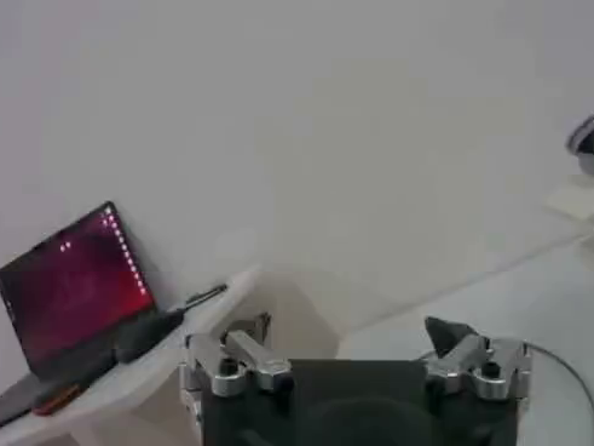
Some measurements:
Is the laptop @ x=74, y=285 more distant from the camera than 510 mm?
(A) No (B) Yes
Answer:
B
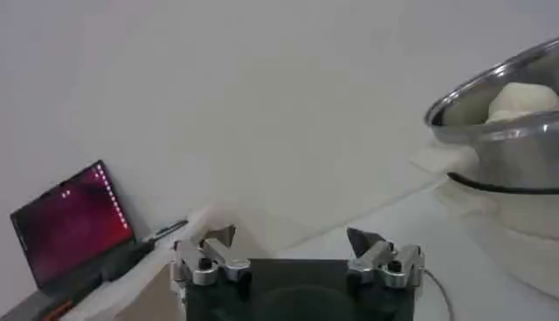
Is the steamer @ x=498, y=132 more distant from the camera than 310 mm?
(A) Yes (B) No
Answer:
B
